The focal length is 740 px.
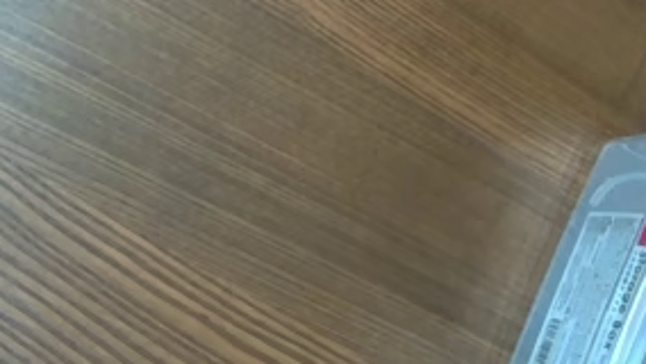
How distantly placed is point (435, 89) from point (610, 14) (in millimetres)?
101

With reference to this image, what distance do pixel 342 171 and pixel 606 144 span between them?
0.435 ft

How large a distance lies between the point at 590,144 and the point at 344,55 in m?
0.131

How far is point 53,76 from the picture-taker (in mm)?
319

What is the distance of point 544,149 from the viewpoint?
0.363 meters

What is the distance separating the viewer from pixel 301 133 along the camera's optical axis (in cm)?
34.0

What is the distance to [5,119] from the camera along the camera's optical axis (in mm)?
315

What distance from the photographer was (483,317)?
36.0 cm

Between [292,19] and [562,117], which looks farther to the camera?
[562,117]

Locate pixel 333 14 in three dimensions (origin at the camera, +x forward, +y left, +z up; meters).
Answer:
(0.341, -0.005, 0.078)

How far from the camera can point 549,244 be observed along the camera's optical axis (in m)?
0.365

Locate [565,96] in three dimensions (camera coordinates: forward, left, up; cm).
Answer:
(36.4, -11.9, 4.2)

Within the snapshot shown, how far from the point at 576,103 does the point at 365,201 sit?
0.385ft

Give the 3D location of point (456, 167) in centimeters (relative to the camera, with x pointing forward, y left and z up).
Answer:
(35.5, -6.3, 0.8)

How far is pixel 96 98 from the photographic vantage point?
322 mm

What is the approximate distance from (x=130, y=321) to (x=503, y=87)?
0.673 feet

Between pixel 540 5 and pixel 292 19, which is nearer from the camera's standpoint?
pixel 292 19

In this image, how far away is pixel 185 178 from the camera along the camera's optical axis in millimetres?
331

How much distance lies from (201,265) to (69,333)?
0.208 ft

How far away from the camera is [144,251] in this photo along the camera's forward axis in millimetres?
329

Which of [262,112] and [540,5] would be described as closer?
[262,112]
